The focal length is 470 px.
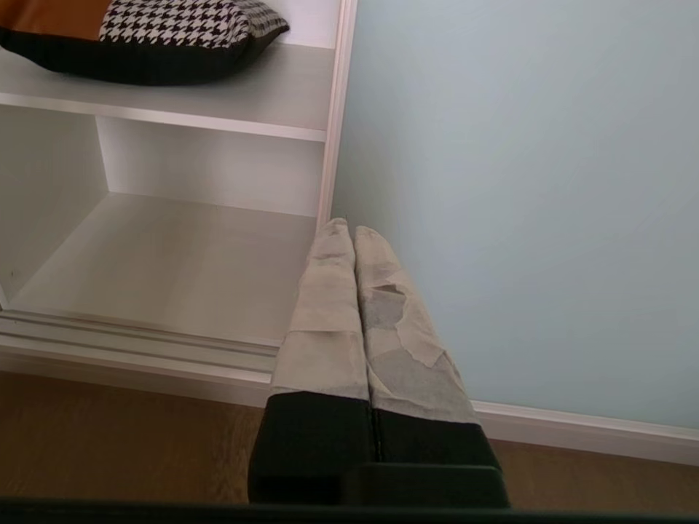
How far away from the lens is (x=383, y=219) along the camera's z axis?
676mm

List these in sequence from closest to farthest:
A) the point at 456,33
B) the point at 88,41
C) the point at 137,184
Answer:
the point at 456,33 → the point at 88,41 → the point at 137,184

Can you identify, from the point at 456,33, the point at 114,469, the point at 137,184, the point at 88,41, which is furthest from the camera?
the point at 137,184

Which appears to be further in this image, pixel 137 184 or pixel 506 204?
pixel 137 184

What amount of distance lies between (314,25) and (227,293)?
24.65 inches

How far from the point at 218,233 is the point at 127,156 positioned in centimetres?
33.9

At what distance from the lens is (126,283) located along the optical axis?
1035 mm

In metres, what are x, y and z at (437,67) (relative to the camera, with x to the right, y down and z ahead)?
(0.099, -0.223, 0.550)

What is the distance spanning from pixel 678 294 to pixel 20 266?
1.242m

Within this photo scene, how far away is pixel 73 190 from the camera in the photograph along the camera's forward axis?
112.9 centimetres

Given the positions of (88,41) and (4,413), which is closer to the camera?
(88,41)

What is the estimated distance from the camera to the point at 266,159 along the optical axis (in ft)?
3.993

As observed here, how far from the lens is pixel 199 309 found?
1.005m

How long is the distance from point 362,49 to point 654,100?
1.125 feet

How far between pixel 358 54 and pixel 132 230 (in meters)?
0.878

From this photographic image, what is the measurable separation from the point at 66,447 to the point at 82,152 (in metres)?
0.729

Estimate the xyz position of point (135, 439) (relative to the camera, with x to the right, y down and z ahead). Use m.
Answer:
(-0.395, 0.328, 0.830)

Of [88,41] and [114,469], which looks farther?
[114,469]

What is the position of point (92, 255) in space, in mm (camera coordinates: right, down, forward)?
(-628, -17, 1093)

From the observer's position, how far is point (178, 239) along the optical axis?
117.4cm

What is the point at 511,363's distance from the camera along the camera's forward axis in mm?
861

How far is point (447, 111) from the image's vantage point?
582 mm

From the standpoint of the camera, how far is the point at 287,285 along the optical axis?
1090mm
